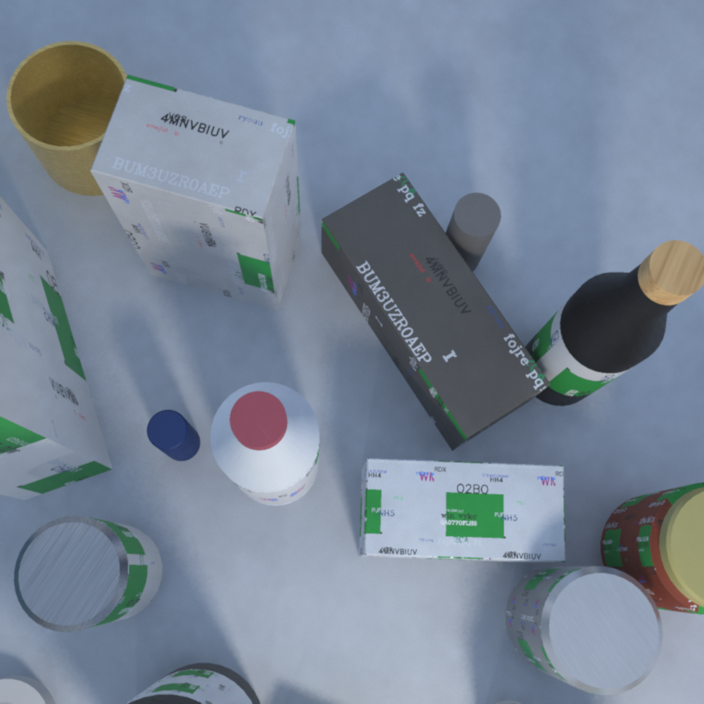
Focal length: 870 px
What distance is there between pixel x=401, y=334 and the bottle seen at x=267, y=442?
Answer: ~17.5 cm
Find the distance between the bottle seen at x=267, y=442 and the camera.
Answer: ~45.4 cm
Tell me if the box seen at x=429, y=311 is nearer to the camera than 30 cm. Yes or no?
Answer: no
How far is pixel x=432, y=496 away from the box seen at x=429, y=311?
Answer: ~12.8 cm
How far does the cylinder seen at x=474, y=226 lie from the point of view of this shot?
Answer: ~60.5 cm
